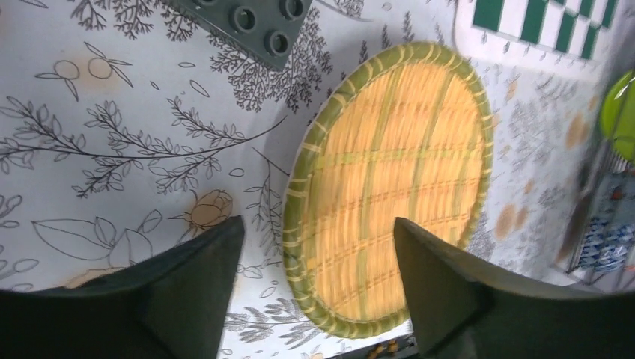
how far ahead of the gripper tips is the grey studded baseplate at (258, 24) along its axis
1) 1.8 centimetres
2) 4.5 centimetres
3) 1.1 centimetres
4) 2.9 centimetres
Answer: 2
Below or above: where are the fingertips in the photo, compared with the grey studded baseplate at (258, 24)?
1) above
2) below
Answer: 2
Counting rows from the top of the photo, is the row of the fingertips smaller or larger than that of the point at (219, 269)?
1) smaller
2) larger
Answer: 1
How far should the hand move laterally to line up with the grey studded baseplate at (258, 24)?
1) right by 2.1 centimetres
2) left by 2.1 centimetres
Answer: 2
